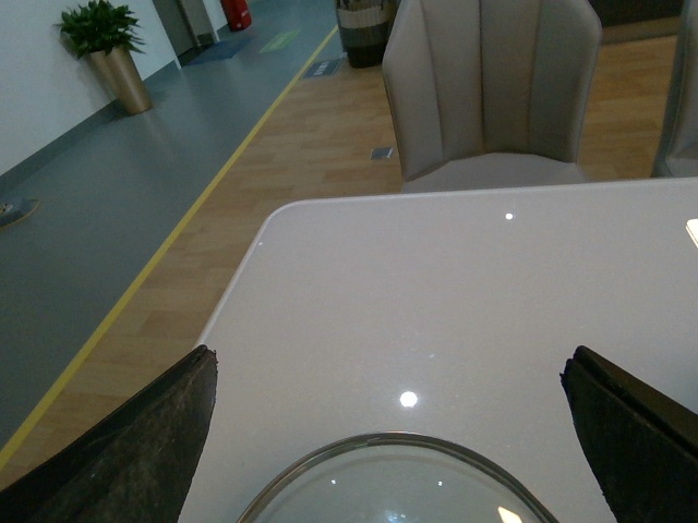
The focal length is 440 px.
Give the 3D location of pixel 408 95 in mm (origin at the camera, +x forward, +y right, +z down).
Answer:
(1086, 152, -433)

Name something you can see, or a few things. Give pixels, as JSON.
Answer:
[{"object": "glass lid", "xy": [393, 484]}]

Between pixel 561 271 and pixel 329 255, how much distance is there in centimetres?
25.8

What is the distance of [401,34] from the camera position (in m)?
1.013

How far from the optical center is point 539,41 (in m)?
1.008

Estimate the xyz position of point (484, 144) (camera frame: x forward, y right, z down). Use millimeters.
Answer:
(1232, 389, -352)

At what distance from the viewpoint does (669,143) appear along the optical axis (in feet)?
3.376

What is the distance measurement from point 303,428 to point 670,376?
291mm

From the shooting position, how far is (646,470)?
0.248 feet

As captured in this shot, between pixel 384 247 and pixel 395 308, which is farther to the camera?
pixel 384 247

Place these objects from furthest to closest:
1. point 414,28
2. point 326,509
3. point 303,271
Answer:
point 414,28
point 303,271
point 326,509

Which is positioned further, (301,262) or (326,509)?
(301,262)

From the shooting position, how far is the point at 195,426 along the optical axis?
88 mm

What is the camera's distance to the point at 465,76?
1.114 m

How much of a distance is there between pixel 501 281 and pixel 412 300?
92 millimetres

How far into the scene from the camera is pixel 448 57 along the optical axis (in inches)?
42.64

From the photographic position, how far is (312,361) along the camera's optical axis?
0.418 m
